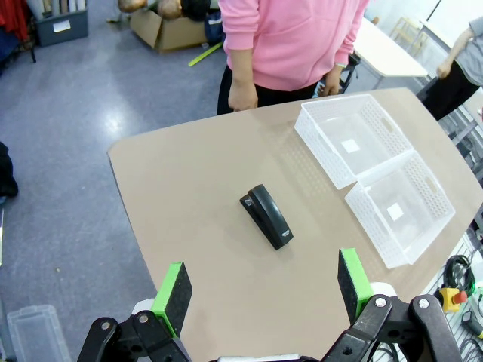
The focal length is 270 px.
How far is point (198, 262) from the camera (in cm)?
44.2
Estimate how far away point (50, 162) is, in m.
1.365
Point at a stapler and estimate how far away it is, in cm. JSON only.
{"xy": [266, 216], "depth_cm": 46.6}
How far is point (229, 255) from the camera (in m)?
0.462
